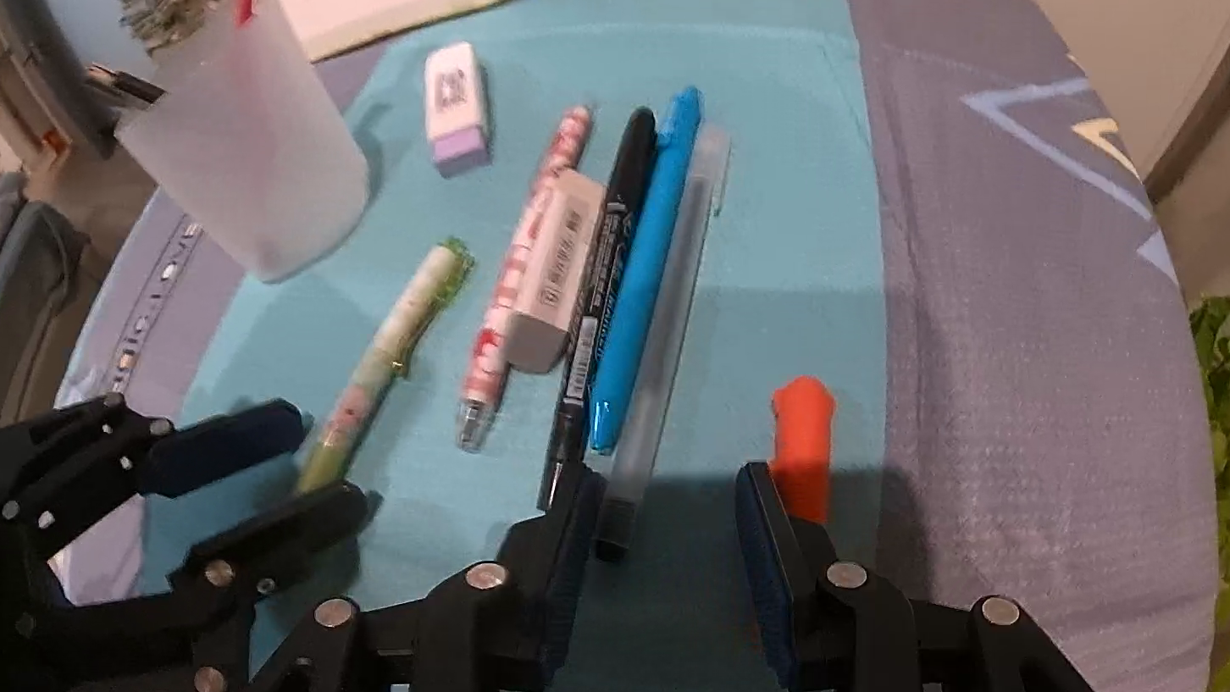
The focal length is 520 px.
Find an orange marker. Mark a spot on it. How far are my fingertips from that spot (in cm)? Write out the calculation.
Where the fingertips would meet: at (671, 487), depth ≈ 12.9 cm
Orange marker: at (804, 443), depth ≈ 12.1 cm
Ahead = object depth - fingertip depth = 12.1 - 12.9 = -0.8 cm
Right of the fingertips ≈ 3.2 cm
Down from the fingertips ≈ -1.2 cm
Straight-line distance = √(ahead² + right² + down²) = √((-0.8)² + 3.2² + (-1.2)²) = 3.5 cm
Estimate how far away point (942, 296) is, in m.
0.15
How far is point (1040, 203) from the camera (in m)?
0.16
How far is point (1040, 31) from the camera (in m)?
0.23
